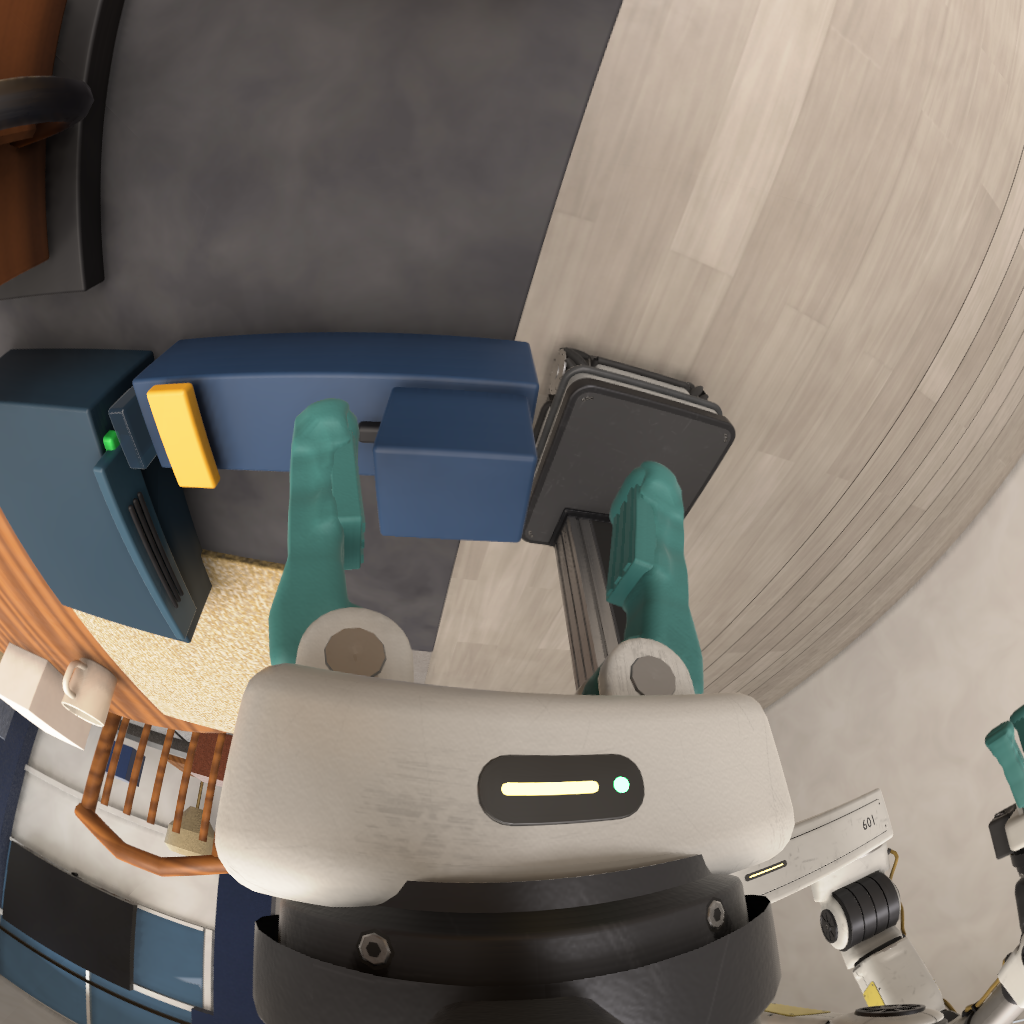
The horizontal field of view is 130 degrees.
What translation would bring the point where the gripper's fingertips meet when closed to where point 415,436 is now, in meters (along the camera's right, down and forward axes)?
(-0.026, -0.010, 0.017)

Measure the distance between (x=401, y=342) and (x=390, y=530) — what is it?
8.3 centimetres

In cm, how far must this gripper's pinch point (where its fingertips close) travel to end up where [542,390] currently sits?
101.0

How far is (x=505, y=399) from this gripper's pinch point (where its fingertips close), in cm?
4.9

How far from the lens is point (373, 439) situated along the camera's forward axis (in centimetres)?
17.1

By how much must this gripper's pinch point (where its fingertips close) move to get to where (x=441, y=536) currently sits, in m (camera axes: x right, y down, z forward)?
(-0.020, 0.023, 0.038)

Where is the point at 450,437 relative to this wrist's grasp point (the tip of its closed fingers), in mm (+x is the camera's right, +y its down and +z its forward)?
(-15, -9, 19)

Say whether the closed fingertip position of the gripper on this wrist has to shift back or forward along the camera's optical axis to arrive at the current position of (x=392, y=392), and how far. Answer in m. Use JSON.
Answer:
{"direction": "forward", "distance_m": 0.036}

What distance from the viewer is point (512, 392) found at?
0.546ft

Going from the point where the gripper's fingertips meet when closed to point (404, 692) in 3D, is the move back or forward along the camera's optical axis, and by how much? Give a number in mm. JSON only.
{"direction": "back", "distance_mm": 76}

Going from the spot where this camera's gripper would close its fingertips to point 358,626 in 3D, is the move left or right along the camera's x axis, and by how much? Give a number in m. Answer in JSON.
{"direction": "left", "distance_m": 0.019}

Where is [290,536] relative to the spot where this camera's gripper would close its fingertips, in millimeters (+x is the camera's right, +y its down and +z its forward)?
(-36, 19, -46)

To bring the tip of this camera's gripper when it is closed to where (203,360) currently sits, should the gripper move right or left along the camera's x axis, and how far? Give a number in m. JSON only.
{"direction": "left", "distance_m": 0.130}

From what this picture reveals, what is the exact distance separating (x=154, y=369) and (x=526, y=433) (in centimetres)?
16.8

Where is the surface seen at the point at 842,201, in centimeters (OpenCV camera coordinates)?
(81.0, -76.1, 70.6)

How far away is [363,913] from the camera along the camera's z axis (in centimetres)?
2.8

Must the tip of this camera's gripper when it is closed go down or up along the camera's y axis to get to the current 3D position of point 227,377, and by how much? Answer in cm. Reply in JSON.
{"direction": "up", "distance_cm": 3.9}

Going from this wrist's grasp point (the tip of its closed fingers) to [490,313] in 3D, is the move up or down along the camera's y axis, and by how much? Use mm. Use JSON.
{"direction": "up", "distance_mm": 74}

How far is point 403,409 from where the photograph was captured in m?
0.150

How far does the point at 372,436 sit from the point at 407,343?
0.147 feet
